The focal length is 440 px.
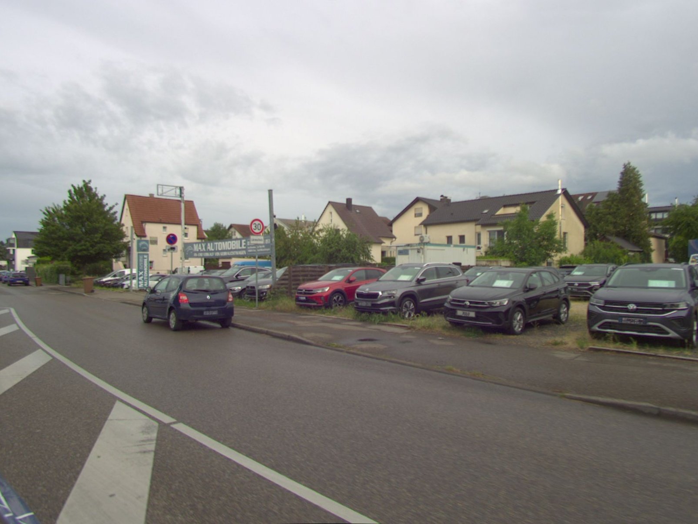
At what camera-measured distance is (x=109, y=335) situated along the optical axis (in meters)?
10.1

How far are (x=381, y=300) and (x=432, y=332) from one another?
7.06 feet

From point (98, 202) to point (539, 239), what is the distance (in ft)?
123

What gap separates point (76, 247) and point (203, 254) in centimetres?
2151

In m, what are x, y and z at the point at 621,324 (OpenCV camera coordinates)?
(5.25, 1.17, 8.58)

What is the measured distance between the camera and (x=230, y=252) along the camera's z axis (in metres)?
19.2

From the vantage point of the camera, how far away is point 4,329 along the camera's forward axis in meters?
10.9

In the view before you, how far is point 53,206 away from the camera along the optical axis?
38.4m

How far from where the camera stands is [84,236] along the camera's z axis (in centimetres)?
3759

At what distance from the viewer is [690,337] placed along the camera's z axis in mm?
8023

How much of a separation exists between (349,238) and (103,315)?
29.8 metres

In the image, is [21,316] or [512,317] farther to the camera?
[21,316]

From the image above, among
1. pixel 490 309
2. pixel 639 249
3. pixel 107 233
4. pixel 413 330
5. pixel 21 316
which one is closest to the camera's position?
pixel 490 309

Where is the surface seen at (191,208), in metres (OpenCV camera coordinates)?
(-21.91, -7.26, 59.61)

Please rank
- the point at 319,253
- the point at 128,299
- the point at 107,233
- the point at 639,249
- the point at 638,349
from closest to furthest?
the point at 638,349
the point at 128,299
the point at 107,233
the point at 319,253
the point at 639,249

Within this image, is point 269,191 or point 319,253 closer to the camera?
point 269,191

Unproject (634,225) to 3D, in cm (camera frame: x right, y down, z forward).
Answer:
(3340, -421, 5210)

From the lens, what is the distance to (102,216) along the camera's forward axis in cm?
3919

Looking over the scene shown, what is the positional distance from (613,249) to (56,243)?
2034 inches

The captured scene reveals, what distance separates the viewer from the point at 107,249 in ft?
122

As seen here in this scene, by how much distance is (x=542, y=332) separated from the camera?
33.0 ft

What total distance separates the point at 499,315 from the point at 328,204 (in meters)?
46.2

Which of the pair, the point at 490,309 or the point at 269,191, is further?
the point at 269,191
